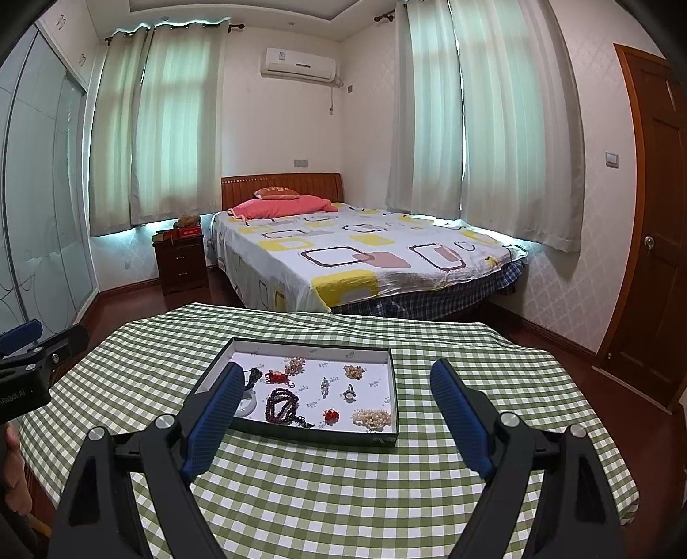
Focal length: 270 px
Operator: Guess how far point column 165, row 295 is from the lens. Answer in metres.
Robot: 2.02 meters
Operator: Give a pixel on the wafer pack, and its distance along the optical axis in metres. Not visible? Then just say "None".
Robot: None
